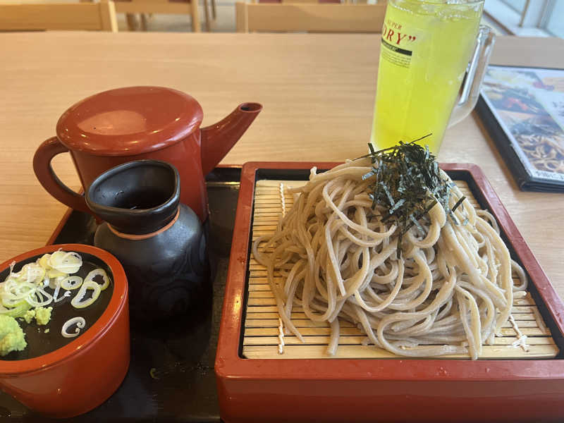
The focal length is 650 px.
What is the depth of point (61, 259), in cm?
40.9
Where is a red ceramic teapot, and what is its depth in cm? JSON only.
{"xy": [139, 139], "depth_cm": 44.3}
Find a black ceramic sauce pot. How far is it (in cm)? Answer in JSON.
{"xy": [151, 236], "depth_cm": 41.9}
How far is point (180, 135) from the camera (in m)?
0.456
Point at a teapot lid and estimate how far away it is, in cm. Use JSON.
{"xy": [130, 120], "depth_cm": 45.8}
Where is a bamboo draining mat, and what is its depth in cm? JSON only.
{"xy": [350, 334], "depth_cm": 42.2}
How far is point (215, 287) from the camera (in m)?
0.494
